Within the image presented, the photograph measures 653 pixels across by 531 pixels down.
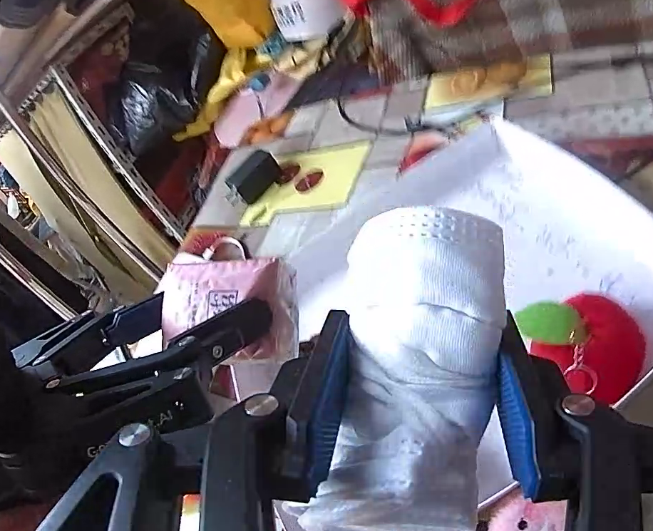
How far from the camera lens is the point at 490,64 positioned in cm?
46.3

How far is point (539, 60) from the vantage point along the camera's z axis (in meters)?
0.422

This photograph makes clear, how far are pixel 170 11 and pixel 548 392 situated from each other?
122.2cm

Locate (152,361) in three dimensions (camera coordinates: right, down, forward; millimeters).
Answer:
(-68, 37, 157)

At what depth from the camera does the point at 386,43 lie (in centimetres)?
61.8

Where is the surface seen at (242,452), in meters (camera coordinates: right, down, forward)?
(-0.016, 0.032, 0.070)

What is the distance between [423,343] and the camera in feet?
0.321

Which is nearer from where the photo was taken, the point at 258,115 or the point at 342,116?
the point at 342,116

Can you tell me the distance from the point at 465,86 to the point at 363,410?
1.526 ft

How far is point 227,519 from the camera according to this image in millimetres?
56

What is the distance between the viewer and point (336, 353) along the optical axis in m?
0.100

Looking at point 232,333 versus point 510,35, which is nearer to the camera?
point 232,333

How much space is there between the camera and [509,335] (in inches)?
4.13

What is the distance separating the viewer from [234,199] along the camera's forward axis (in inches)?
22.79

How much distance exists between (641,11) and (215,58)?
0.820m

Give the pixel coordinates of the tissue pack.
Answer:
(225,303)

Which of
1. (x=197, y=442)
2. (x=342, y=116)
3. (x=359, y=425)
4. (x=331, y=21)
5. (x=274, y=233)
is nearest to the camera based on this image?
(x=197, y=442)

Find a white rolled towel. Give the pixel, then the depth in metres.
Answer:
[425, 361], 0.097 metres

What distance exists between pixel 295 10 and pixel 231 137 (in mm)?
321
